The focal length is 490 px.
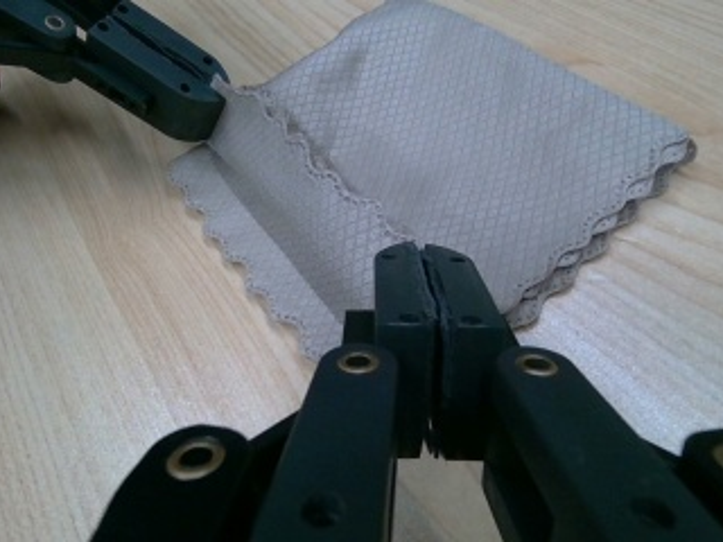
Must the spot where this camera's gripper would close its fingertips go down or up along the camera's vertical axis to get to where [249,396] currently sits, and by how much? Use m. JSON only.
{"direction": "down", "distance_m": 0.026}

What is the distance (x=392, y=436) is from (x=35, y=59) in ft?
0.495

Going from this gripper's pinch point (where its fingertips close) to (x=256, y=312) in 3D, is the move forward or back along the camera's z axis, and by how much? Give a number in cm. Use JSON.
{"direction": "forward", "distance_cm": 2.9}

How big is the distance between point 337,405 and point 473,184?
0.297ft

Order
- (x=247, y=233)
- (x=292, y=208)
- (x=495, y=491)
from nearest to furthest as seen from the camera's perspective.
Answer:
(x=495, y=491) → (x=292, y=208) → (x=247, y=233)

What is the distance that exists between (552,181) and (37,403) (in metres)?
0.154

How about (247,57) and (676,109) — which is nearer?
(676,109)

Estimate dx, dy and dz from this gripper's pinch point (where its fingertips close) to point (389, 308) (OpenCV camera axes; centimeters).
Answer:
(-0.8, 0.0, -3.1)

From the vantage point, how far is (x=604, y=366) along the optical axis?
0.113 m

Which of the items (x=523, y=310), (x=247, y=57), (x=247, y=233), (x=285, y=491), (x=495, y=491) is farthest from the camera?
(x=247, y=57)

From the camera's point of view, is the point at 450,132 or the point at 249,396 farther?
the point at 450,132

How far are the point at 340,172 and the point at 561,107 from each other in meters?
0.068

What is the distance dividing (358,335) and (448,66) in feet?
0.372

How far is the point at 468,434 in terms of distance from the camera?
0.078m

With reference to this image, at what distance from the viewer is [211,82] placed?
15.7 cm

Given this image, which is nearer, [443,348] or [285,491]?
[285,491]

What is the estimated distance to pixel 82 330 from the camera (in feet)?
0.496

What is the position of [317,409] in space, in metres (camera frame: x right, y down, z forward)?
(-0.005, 0.017, 0.061)

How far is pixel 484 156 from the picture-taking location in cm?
13.9

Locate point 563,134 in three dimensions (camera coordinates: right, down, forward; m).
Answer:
(0.055, -0.037, 0.132)

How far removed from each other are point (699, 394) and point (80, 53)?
18.6 centimetres

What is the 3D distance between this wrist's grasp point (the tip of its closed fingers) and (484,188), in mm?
41

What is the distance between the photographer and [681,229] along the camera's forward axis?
0.418ft

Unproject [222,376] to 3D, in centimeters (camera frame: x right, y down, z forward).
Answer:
(-3.7, 2.8, 13.3)

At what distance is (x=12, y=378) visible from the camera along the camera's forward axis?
147mm

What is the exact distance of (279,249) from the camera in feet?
0.471

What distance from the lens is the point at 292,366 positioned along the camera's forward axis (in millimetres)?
128
